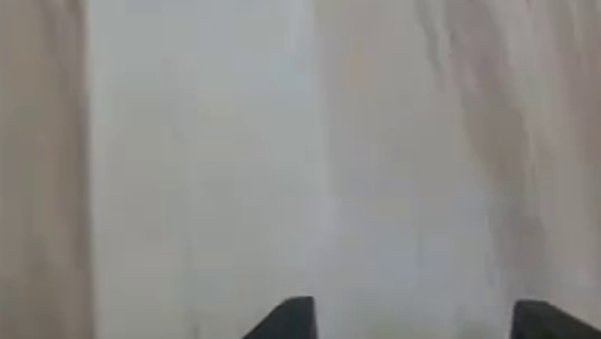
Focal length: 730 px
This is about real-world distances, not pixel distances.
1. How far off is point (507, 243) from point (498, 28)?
about 0.044 m
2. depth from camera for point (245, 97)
about 0.144 m
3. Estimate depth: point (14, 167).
about 0.143 m
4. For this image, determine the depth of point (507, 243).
about 0.134 m
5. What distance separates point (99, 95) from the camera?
about 0.146 m
